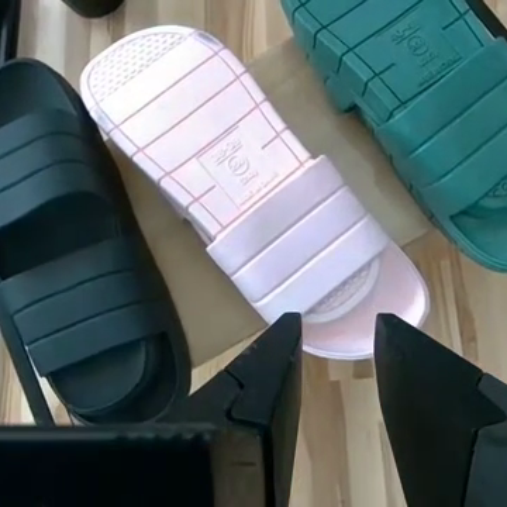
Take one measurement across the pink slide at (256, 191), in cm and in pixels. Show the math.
Physical size: about 8.6 cm
Edge pixels: (203, 237), (305, 150)
Size in pixels = sqrt((305 - 203)^2 + (237 - 150)^2) = 134 px
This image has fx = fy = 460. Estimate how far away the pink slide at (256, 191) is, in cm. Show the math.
Depth = focal length * physical size / size in pixels = 460 * 8.6 / 134 = 29.5 cm
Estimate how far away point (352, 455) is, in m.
0.444
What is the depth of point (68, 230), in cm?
28.5
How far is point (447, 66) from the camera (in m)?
0.293
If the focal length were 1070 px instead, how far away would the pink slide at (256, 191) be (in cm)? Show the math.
Depth = focal length * physical size / size in pixels = 1070 * 8.6 / 134 = 68.7 cm
